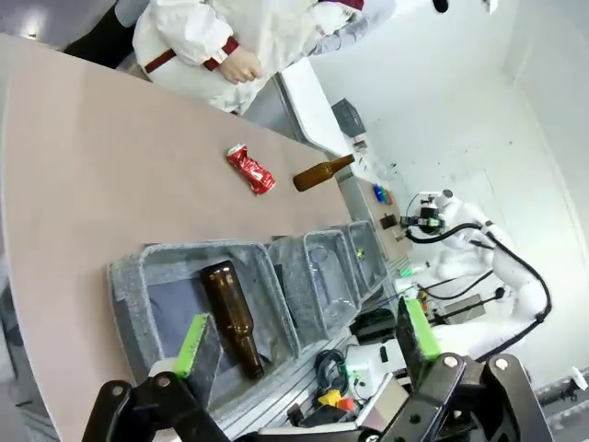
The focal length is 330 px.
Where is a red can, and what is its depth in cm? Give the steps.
Location: (251, 169)
Opposite edges: (233, 147), (268, 190)
Size in pixels = √((268 − 233)² + (190 − 147)²) = 55 px
Physical size ≈ 12.6 cm
Distance from the camera = focal length × physical size ÷ size in pixels = 330 × 12.6 ÷ 55 = 75.6 cm
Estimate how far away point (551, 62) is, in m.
1.811
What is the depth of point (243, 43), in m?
0.739
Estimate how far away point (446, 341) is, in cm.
94.2
